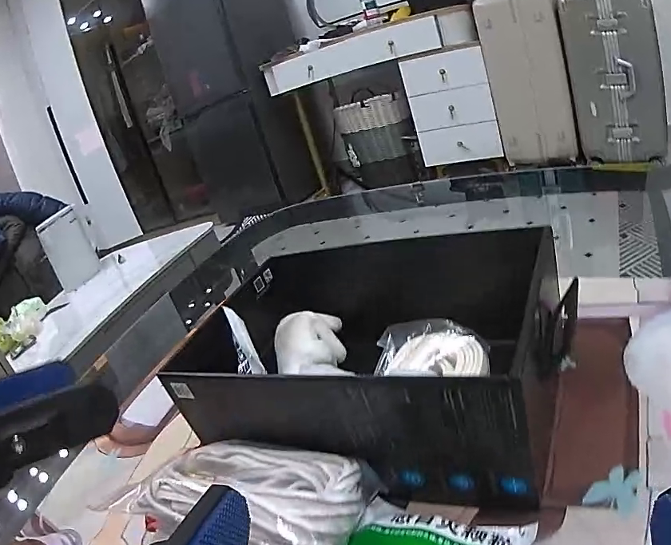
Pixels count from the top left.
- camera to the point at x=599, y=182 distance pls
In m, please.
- 0.51 metres
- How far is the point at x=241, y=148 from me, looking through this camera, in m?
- 2.43 metres
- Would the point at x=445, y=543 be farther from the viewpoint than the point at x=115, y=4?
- nope
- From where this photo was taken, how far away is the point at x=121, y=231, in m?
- 3.35 metres
